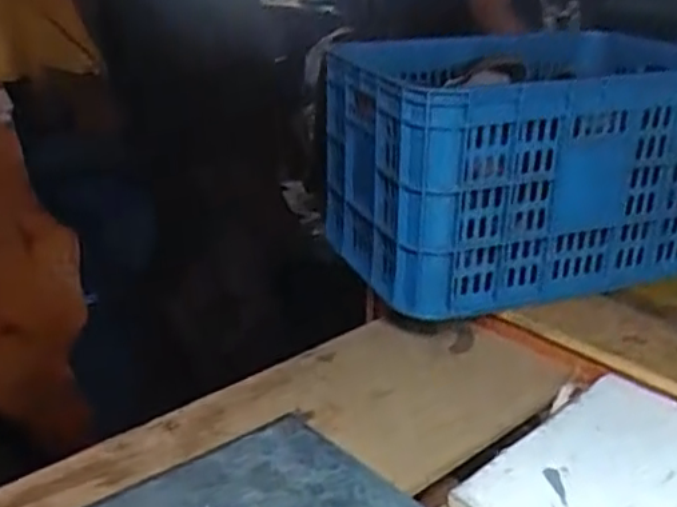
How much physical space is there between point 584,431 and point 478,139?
0.366 m

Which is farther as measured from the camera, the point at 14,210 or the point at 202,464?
the point at 14,210

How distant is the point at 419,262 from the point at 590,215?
247 mm

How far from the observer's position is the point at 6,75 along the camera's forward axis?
1.527 m

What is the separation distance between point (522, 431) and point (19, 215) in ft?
3.186

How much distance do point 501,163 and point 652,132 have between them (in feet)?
0.739

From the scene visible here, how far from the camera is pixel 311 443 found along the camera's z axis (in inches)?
35.68

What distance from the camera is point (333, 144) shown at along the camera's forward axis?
1.257 m

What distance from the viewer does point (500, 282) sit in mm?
1089

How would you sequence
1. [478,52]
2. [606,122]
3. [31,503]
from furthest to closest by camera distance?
[478,52] > [606,122] > [31,503]

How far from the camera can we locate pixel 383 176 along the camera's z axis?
3.480ft

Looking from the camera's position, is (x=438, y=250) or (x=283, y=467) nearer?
(x=283, y=467)

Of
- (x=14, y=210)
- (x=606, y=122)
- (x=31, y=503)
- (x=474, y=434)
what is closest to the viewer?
(x=31, y=503)

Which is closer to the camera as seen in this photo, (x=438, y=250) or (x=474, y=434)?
(x=474, y=434)

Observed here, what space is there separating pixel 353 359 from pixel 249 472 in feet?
0.809

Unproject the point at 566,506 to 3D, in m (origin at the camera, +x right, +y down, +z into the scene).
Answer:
(0.230, 0.256, 0.812)

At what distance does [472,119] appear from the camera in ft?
3.140

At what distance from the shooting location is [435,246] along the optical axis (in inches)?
40.73

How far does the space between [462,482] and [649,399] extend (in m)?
0.281

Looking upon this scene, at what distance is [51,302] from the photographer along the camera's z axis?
1527mm

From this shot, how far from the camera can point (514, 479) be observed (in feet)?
2.798

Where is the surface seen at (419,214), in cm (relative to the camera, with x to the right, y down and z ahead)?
(10.3, -5.0, 101.1)

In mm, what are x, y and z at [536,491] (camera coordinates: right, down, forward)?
(204, 246, 829)
